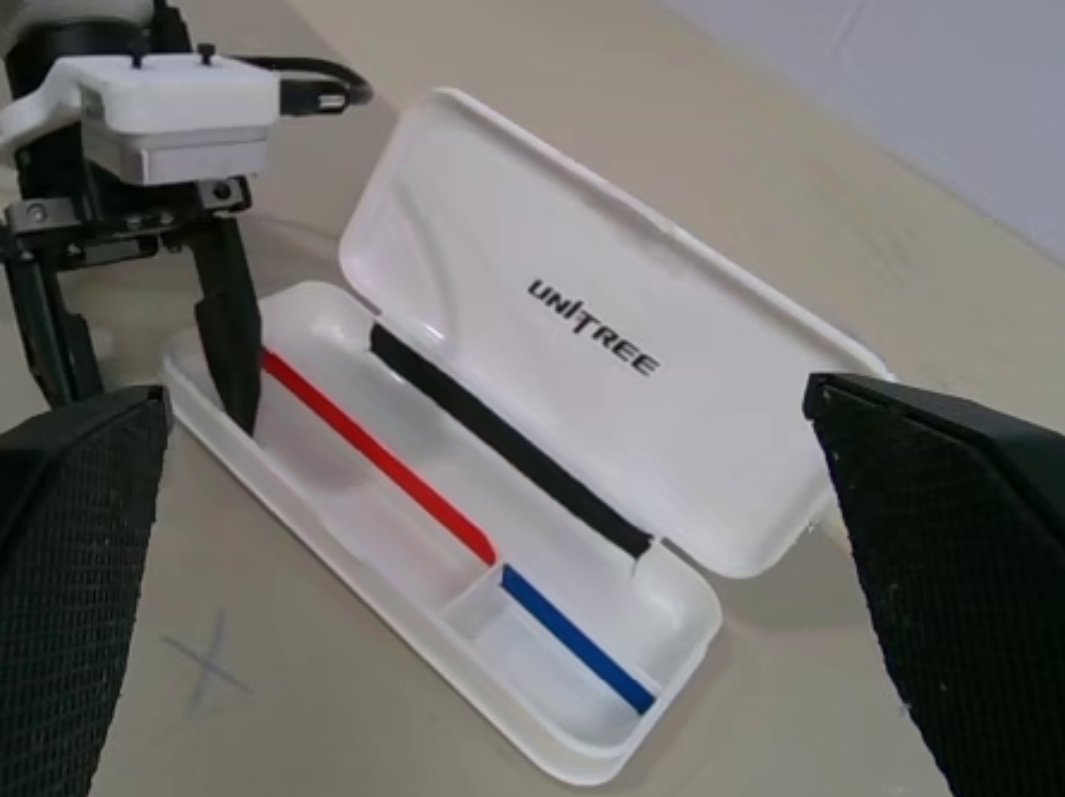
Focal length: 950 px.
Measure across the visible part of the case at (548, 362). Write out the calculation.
True size ≈ 15.3 cm
Endpoints: (363, 596), (664, 217)
Size in the image = √((664 - 363)² + (596 - 217)²) = 484 px
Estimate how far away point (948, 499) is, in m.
0.077
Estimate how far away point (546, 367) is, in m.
0.343
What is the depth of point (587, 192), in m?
0.320
